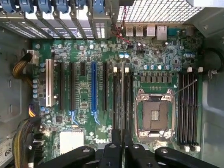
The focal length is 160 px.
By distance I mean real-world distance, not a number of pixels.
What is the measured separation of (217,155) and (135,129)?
0.466 ft

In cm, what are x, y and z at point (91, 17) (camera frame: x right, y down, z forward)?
(-2.5, -8.1, 19.6)

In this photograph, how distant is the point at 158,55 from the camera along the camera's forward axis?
12.16 inches

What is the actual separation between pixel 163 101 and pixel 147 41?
11.9 cm

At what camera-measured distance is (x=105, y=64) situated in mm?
297

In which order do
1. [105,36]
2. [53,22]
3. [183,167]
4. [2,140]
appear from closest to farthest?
[183,167] → [53,22] → [2,140] → [105,36]

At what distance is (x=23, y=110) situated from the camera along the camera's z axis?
0.282 metres

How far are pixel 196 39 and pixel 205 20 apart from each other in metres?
0.088

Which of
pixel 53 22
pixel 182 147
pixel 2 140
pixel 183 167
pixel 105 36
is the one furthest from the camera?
pixel 182 147

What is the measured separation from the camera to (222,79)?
26.8 centimetres

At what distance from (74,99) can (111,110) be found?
0.236ft

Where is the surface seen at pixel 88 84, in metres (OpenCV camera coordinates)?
(-0.045, 0.002, 0.307)

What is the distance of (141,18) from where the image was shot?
0.823ft

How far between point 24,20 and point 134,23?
0.540 feet

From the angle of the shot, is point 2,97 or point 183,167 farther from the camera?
point 2,97

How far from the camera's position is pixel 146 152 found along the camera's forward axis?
0.098 meters

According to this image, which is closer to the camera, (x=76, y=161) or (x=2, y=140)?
(x=76, y=161)

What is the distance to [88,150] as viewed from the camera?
101mm

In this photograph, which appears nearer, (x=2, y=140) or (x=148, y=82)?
(x=2, y=140)

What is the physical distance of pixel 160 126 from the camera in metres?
0.312

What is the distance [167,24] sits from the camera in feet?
0.894

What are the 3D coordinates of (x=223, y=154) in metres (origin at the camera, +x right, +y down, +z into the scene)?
(0.177, 0.113, 0.260)

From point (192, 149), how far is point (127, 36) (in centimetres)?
24.0
